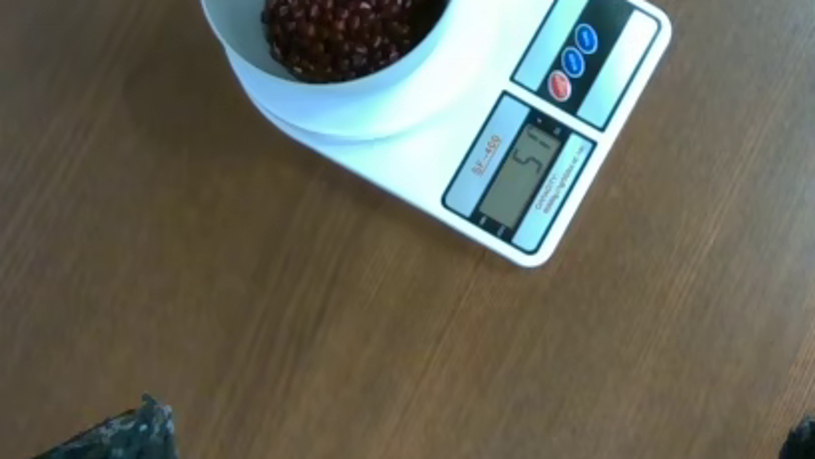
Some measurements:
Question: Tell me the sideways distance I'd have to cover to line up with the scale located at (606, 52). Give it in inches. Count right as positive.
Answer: 2.5

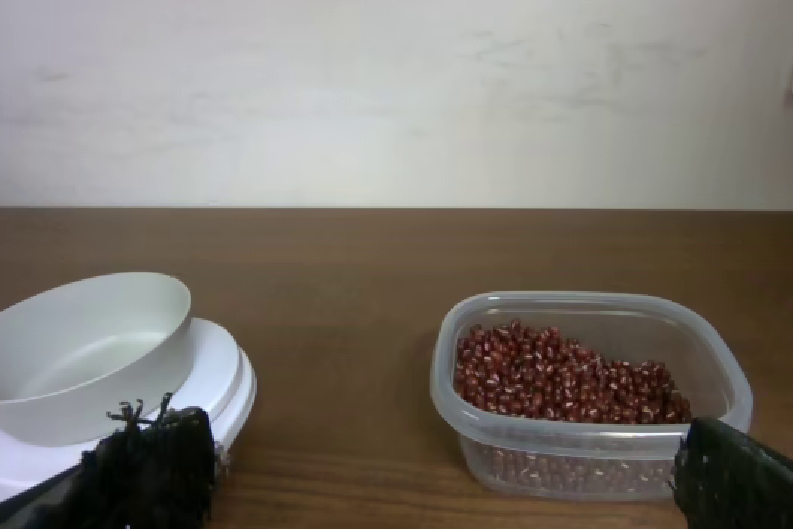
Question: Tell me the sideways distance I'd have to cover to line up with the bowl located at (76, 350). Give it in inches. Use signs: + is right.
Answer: -10.0

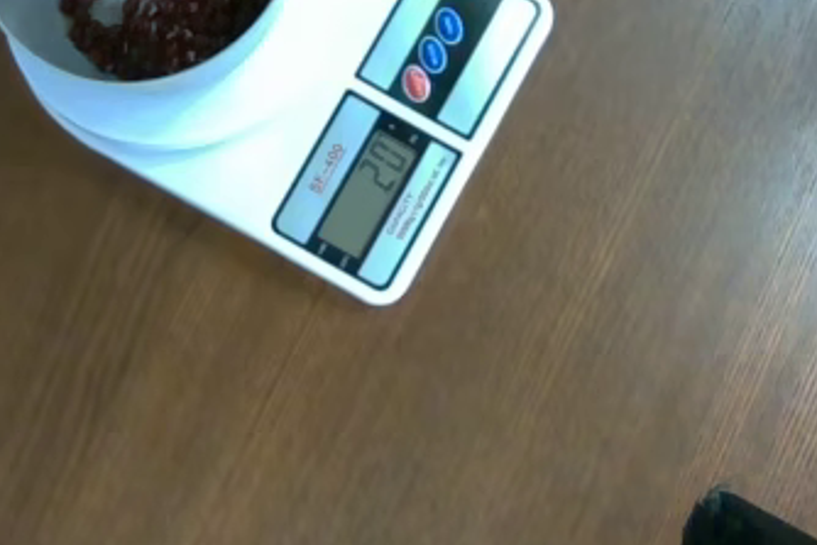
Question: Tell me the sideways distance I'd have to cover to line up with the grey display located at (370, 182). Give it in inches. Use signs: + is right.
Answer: 0.8

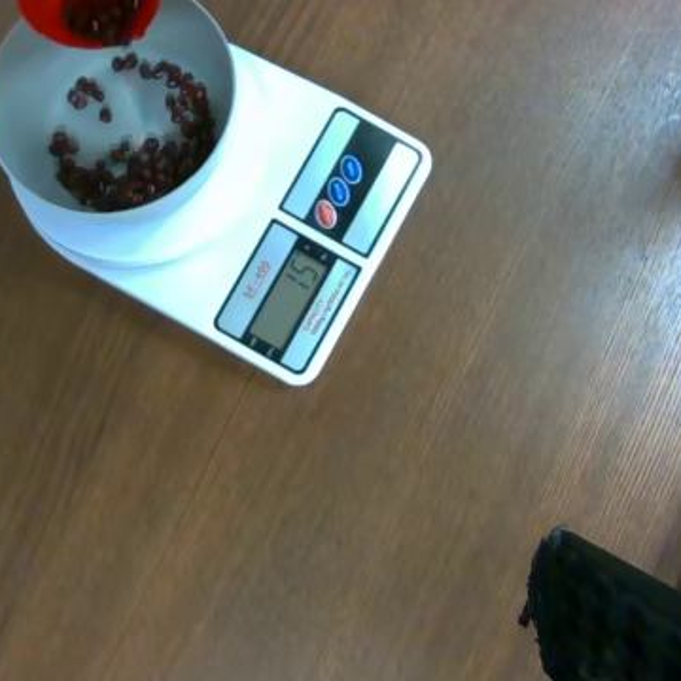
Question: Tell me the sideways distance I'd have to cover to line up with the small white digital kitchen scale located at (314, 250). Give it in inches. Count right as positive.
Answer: 1.3

